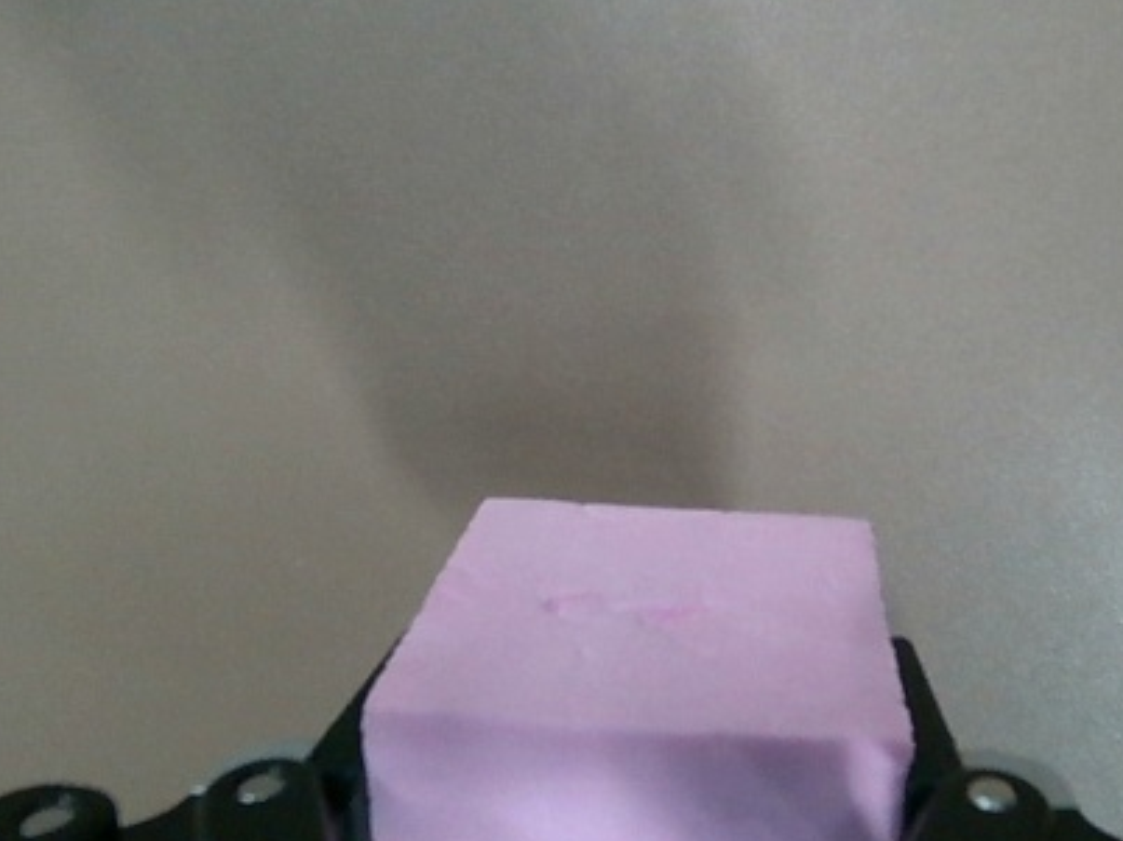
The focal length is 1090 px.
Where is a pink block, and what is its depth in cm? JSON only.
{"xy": [638, 739], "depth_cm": 11.5}
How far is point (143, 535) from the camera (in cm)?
25.5
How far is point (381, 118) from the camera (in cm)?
23.8
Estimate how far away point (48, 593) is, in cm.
25.9
